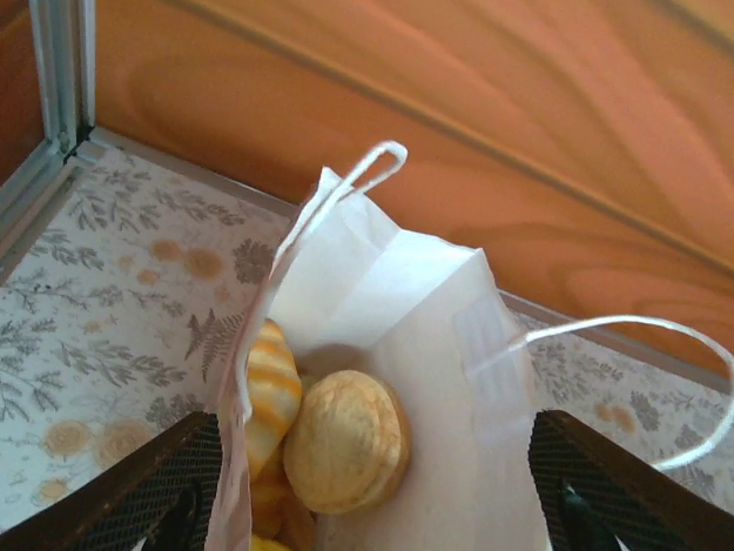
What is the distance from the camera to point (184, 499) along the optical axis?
8.1 cm

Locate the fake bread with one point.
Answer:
[344, 442]

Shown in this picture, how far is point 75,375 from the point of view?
0.384m

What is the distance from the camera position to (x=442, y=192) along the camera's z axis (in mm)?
591

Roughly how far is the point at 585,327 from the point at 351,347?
499mm

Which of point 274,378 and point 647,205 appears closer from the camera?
point 274,378

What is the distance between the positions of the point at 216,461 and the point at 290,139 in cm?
50.3

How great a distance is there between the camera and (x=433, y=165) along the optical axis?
56.1cm

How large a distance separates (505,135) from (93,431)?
50.0 centimetres

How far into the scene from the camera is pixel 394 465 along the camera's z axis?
283mm

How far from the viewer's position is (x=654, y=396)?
71.1cm

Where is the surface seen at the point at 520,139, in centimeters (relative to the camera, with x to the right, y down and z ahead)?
(17.6, -15.6, 52.3)

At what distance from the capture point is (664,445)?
65.8cm

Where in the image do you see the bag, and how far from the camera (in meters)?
[385, 282], 0.303 meters

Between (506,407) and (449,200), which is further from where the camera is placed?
(449,200)

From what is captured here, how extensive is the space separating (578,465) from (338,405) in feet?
0.797

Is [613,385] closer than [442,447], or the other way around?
[442,447]

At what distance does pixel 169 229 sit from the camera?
0.499 m

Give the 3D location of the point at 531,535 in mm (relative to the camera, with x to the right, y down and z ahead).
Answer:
(70, 111, 194)
